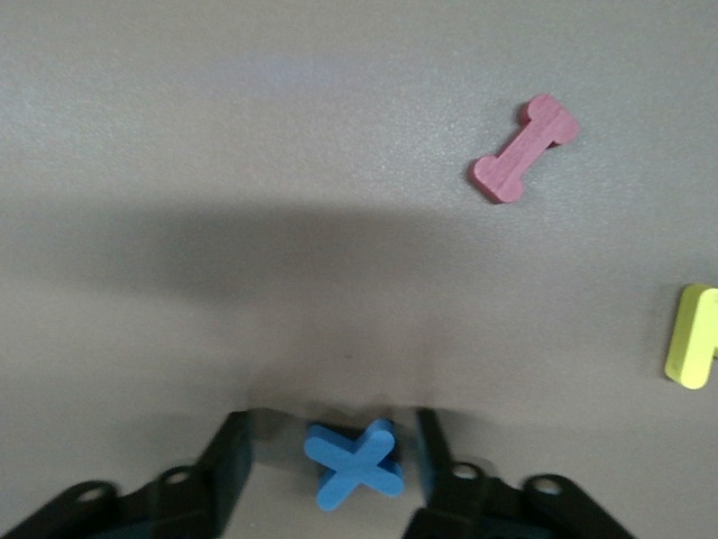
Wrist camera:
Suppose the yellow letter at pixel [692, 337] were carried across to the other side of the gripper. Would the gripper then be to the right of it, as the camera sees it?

yes

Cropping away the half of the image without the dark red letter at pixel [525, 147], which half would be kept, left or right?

right

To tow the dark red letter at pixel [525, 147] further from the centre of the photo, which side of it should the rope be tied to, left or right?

right

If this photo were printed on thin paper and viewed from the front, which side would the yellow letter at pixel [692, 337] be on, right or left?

right

